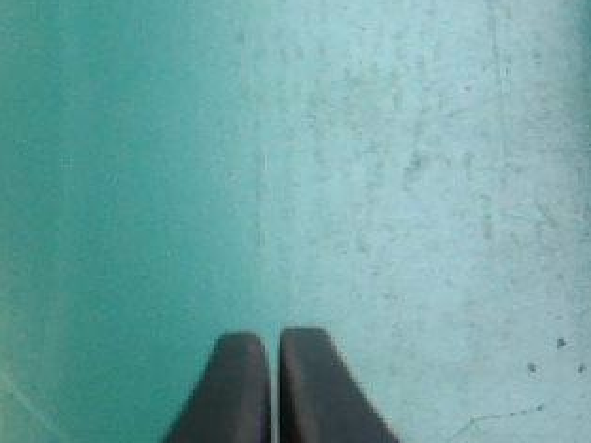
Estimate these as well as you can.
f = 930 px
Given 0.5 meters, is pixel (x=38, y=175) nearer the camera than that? yep
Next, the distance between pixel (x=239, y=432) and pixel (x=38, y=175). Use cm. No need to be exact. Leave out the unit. 24
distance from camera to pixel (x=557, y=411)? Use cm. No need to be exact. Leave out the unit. 33
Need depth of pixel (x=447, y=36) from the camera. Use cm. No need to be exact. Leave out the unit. 34
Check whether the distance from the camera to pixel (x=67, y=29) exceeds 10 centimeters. yep
